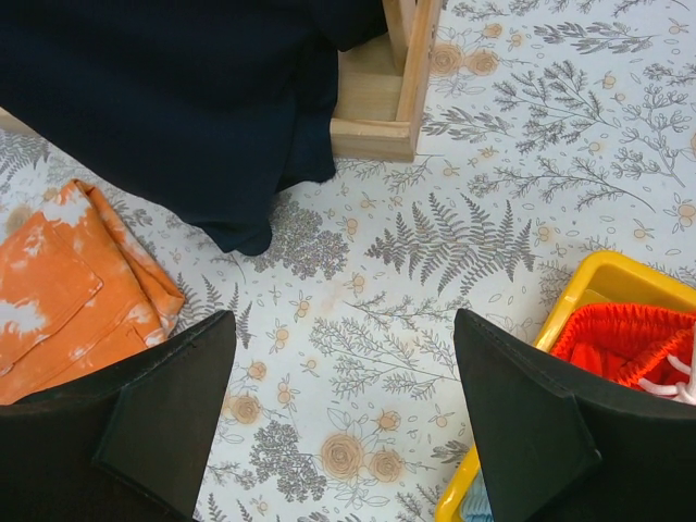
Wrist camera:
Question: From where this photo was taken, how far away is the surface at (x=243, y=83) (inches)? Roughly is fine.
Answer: Roughly 12 in

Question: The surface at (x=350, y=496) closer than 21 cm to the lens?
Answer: No

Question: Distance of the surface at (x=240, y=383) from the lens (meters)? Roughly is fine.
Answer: Roughly 0.43 m

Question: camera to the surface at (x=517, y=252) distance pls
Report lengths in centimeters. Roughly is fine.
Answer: Roughly 39 cm

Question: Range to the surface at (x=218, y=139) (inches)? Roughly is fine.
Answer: Roughly 12 in

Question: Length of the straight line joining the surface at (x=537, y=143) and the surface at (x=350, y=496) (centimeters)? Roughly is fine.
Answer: Roughly 38 cm

